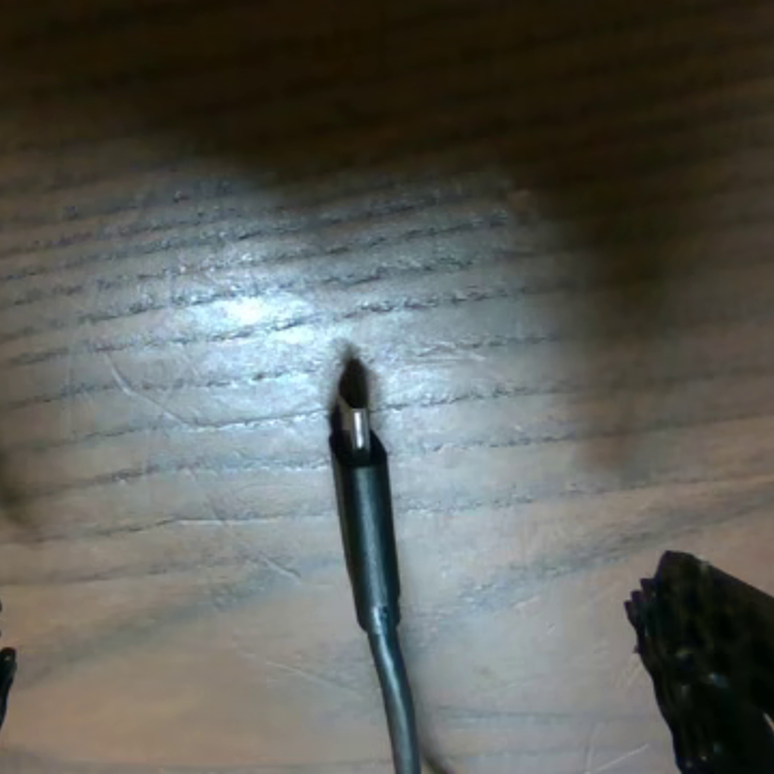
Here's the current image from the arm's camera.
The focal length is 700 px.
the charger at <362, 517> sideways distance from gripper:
Right 1 cm
